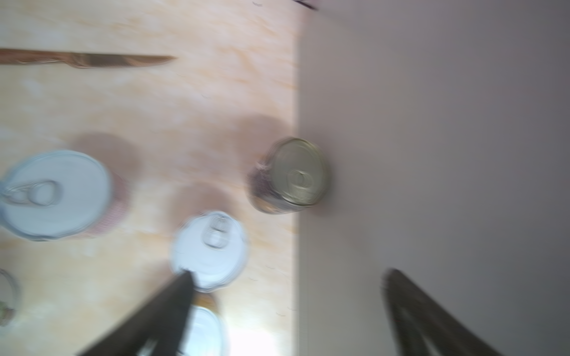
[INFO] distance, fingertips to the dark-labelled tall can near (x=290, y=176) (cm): 13.0
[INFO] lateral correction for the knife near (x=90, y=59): left
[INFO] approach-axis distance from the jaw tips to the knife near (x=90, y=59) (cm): 23.4
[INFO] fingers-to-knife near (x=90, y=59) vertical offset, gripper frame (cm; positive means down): -9.0
